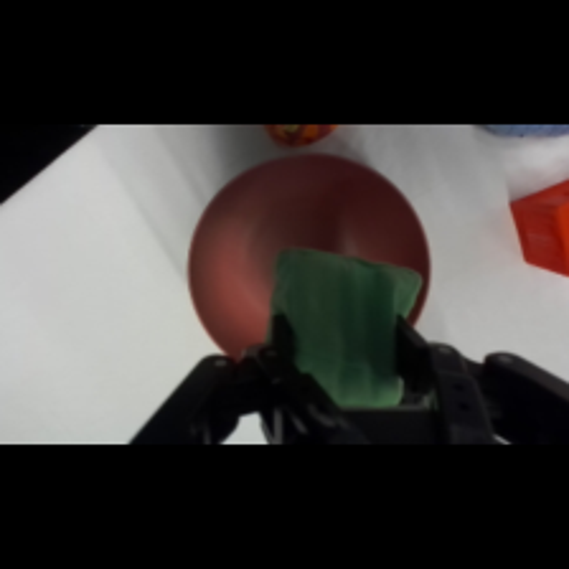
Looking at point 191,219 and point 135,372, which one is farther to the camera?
point 135,372

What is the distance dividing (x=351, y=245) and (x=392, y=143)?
8.8 cm

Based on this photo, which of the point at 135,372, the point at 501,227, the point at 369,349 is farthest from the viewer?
the point at 135,372

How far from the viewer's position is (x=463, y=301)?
0.280 meters

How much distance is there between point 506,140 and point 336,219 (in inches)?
5.68

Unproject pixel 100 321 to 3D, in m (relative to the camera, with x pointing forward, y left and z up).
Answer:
(0.318, 0.192, -0.034)

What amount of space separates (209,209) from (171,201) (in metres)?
0.079

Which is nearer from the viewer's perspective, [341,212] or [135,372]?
[341,212]

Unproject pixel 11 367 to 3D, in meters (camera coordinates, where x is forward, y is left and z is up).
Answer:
(0.343, 0.306, -0.088)

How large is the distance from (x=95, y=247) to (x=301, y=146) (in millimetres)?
216

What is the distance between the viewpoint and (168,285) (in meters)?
0.301

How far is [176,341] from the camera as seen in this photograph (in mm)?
317

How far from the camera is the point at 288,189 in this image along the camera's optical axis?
0.835 feet

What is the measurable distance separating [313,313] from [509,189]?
222mm

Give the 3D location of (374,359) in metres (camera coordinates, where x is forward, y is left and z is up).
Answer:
(0.136, -0.039, -0.031)

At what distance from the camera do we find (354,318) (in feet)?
0.465

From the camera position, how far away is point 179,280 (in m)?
0.299

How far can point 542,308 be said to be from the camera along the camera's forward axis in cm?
27.6

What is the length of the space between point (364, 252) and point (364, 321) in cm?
14.1

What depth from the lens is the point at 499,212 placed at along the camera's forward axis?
257 mm

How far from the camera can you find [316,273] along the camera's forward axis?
5.93 inches

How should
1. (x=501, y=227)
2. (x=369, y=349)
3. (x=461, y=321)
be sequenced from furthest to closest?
(x=461, y=321) → (x=501, y=227) → (x=369, y=349)

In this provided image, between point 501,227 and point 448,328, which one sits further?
point 448,328
